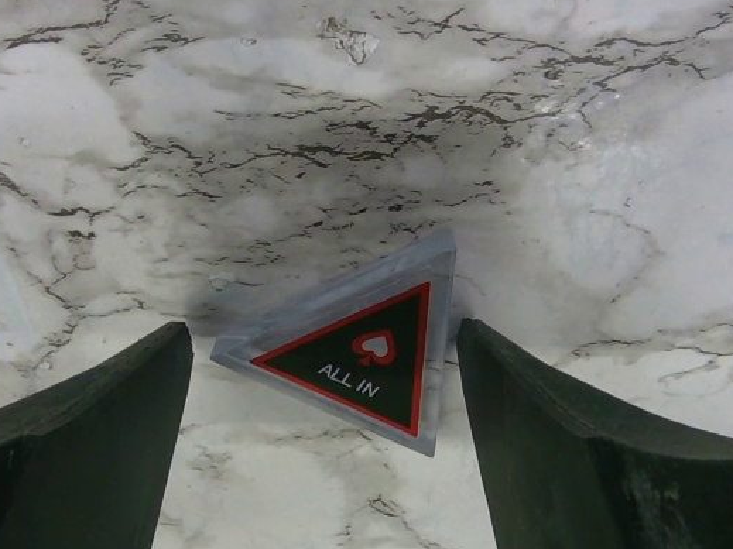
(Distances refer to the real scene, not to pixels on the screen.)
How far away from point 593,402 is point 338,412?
9.0 centimetres

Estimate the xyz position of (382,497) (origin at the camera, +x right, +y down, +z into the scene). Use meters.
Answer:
(0.005, 0.076, 0.191)

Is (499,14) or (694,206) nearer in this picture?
(499,14)

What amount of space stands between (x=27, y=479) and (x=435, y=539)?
0.16 m

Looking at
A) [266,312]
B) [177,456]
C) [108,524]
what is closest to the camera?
[108,524]

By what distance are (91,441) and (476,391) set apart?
0.08 metres

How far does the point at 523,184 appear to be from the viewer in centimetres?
12.9

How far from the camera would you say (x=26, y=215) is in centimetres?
13.7

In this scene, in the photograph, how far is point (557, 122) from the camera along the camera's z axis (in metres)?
0.12

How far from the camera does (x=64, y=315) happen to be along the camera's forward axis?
153 mm

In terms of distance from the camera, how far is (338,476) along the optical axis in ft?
0.61

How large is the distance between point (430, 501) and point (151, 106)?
152 mm

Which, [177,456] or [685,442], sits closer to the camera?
[685,442]

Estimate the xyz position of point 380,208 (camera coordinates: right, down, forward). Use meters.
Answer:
(0.003, -0.016, 0.133)

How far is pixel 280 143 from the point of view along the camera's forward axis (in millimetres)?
125

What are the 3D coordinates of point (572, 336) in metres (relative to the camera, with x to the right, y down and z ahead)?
(0.056, 0.017, 0.152)

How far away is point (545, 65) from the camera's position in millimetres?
115

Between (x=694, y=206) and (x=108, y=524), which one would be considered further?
(x=694, y=206)

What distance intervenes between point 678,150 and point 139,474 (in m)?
0.13

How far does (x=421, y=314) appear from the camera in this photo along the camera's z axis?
139 mm

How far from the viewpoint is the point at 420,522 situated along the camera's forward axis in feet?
0.65

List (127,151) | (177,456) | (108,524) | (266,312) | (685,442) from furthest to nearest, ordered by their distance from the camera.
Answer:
(177,456) > (266,312) > (127,151) > (108,524) > (685,442)

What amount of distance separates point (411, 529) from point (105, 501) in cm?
13.3
